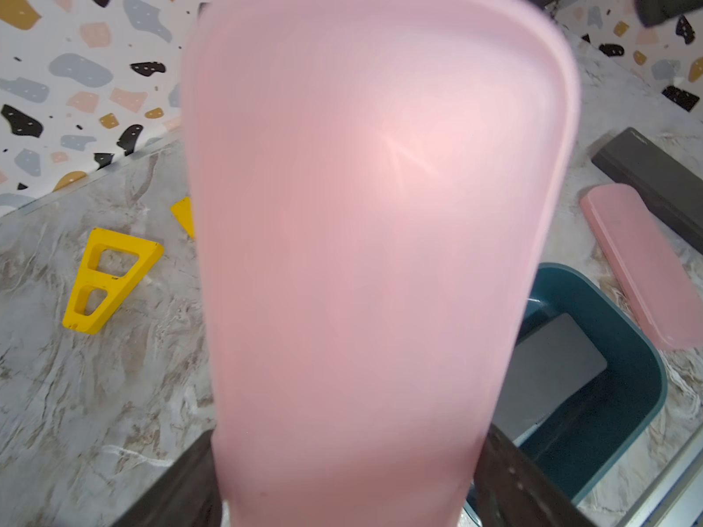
Of pixel <619, 167> and pixel <496, 441>, the more remote from the camera is pixel <619, 167>.
The camera sees pixel <2, 190> at a depth of 16.3 in.
Going straight from pixel <496, 441> to pixel <530, 381> covers 11.3 in.
